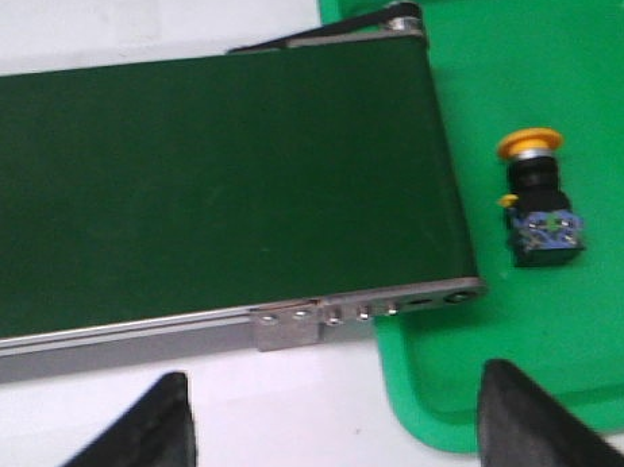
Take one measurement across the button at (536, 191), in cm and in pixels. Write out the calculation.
Physical span: about 8.0 cm
Opposite edges: (524, 130), (551, 266)
Span in pixels = sqrt((551 - 524)^2 + (266 - 130)^2) = 139 px
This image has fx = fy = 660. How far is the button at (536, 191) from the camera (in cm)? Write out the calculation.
Depth = focal length * physical span / span in pixels = 660 * 8.0 / 139 = 38.0 cm
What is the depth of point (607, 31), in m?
0.464
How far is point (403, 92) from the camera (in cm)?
35.4
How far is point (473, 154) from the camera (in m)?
0.419
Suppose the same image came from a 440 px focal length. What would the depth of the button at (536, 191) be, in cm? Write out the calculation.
Depth = focal length * physical span / span in pixels = 440 * 8.0 / 139 = 25.3 cm
